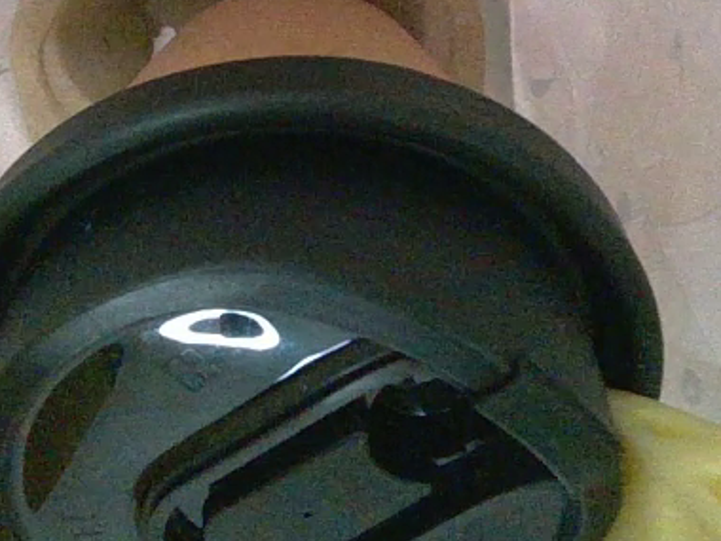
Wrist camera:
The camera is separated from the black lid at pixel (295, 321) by 0.066 metres.
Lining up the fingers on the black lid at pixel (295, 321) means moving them 0.000 metres to the right and 0.030 metres up.
